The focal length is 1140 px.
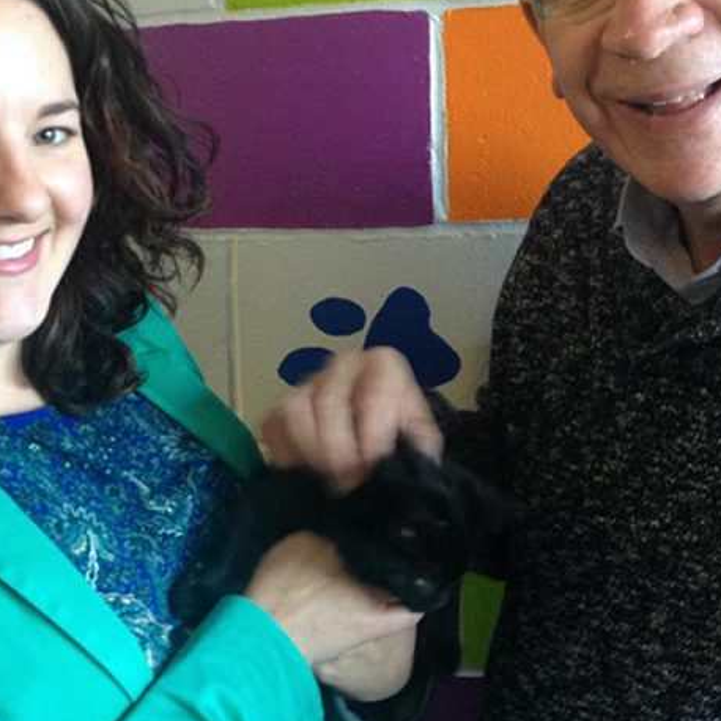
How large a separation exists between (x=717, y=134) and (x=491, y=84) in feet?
1.48

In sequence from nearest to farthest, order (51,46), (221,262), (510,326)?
1. (51,46)
2. (510,326)
3. (221,262)

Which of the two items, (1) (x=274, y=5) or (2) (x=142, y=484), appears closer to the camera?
(2) (x=142, y=484)

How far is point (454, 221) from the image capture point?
147 cm

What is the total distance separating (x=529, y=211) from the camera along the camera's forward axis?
146 cm

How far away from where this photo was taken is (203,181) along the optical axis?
130 cm

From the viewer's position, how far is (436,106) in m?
1.45

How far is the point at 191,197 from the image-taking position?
126cm

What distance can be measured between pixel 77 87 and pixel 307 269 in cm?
48

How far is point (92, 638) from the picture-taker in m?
0.93

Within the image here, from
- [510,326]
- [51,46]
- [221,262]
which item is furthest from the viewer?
[221,262]

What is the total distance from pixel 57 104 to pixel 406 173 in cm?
57

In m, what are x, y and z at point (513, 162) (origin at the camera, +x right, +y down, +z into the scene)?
(0.19, -0.25, 1.44)

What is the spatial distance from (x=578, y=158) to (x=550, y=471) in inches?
14.9

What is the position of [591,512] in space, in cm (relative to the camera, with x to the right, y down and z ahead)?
(24, 15, 119)

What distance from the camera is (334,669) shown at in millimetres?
1085

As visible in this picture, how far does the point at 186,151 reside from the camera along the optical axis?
49.5 inches

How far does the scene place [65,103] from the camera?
3.35 ft

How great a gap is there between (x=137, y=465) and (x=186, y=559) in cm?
10

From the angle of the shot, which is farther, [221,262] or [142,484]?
[221,262]

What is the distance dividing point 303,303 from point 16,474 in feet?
1.97

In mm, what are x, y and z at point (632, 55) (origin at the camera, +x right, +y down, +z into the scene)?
(243, -273, 1022)

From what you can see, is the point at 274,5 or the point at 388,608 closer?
the point at 388,608
